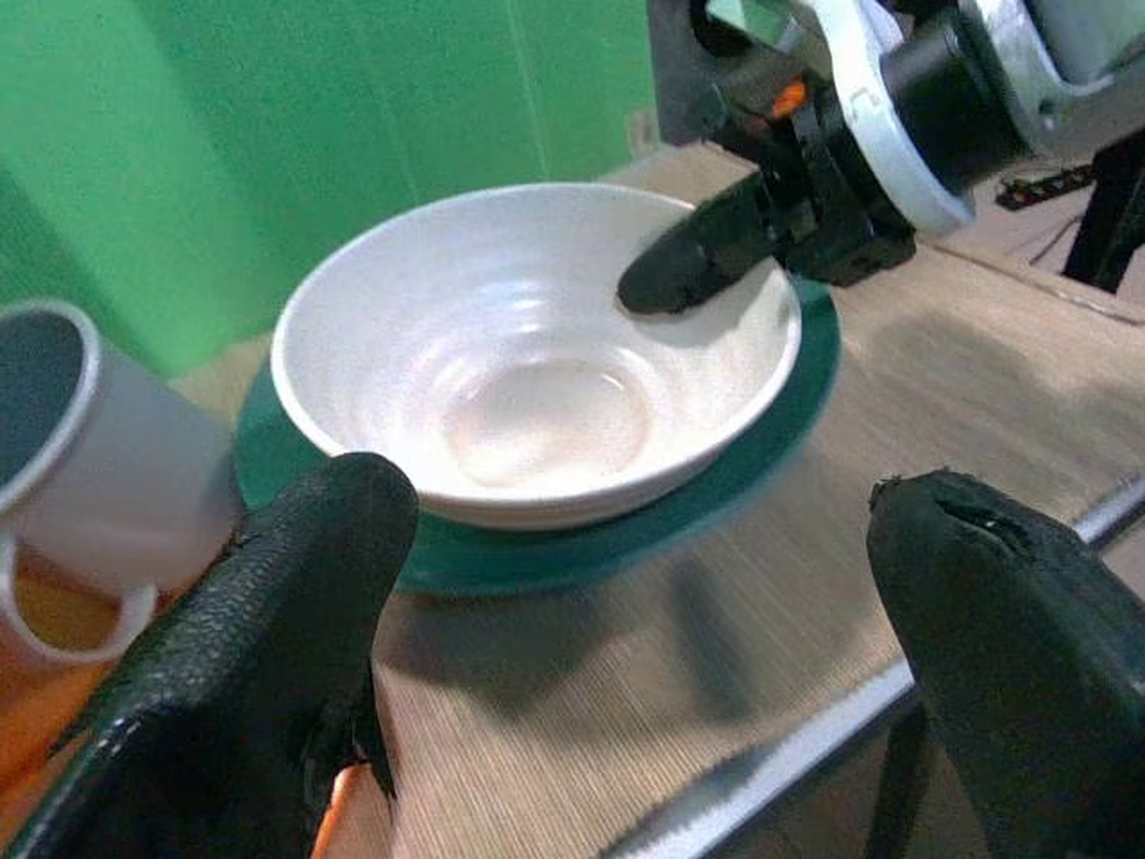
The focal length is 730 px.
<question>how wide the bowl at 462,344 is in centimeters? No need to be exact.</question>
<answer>15 cm</answer>
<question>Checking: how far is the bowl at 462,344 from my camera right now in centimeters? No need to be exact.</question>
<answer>29 cm</answer>
